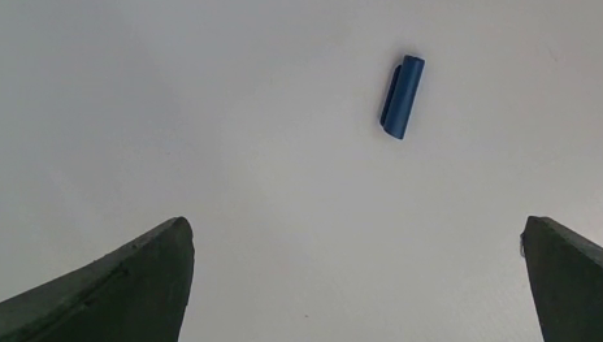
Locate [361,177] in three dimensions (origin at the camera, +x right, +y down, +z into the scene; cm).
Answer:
(3.4, 0.3, 30.4)

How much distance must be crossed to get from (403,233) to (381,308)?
4.7cm

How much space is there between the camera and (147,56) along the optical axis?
324 millimetres

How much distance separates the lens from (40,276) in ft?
1.234

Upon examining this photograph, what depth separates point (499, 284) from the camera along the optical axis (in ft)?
0.968

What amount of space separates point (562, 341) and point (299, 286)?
0.727 ft

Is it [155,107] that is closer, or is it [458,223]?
[458,223]

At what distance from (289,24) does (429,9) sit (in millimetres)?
74

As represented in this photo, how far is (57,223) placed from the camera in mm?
364

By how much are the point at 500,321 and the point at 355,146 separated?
12.6 cm

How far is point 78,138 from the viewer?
0.347 m

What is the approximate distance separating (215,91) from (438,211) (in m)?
0.140

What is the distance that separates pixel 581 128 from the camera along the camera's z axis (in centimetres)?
26.7

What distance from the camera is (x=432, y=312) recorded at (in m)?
0.309

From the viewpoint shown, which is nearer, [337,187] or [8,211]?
[337,187]

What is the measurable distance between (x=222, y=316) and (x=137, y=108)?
133mm

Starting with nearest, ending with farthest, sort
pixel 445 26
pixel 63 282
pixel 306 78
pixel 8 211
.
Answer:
pixel 63 282
pixel 445 26
pixel 306 78
pixel 8 211

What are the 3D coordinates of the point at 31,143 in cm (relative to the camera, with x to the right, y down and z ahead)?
(-16.1, -1.7, 35.7)

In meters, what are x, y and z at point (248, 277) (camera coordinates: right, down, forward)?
(-0.030, 0.063, 0.336)

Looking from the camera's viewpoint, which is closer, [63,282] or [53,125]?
[63,282]

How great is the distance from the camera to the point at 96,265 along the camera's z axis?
0.114m

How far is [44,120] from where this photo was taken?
0.351m

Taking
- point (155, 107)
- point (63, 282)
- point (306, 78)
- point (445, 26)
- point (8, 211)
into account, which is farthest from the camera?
point (8, 211)
